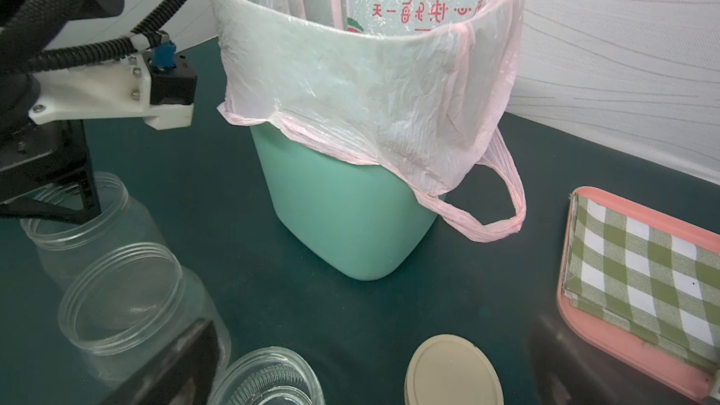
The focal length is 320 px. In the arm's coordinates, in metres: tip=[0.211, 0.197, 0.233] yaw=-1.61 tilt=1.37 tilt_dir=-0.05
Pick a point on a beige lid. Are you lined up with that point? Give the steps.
Beige lid: pixel (452, 389)
Where the gripper would land, going straight down: below the picture
Error right in the picture ~ 0.081 m
Error up in the picture ~ 0.053 m
Picture right, in the arm's axes = (cos(yaw), sin(yaw)) = (cos(-1.61), sin(-1.61)) = (-0.039, -0.999)
Picture up, in the arm's axes = (-sin(yaw), cos(yaw)) = (0.999, -0.039)
Move = error right * picture right + error up * picture up = 0.081 * (-0.039, -0.999) + 0.053 * (0.999, -0.039) = (0.050, -0.083) m
Goal = tip + move = (0.211, 0.197) + (0.050, -0.083) = (0.261, 0.114) m
Distance to move = sqrt(0.050**2 + (-0.083)**2) = 0.097 m
Lined up (within 0.02 m)? 0.097 >= 0.02, so no
